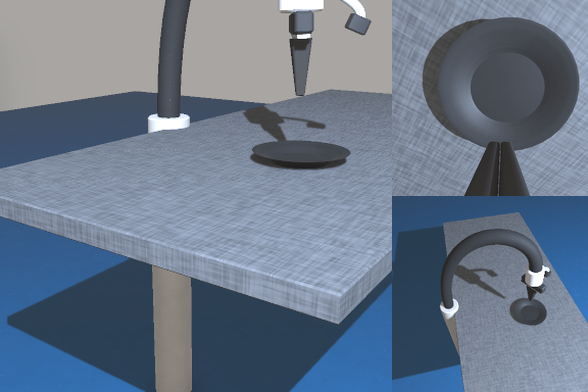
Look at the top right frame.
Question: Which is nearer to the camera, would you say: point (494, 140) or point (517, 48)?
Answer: I'd say point (517, 48).

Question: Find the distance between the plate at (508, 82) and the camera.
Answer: 0.202 m from the camera.

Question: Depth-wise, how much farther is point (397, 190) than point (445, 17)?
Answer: Just about 0.102 m.

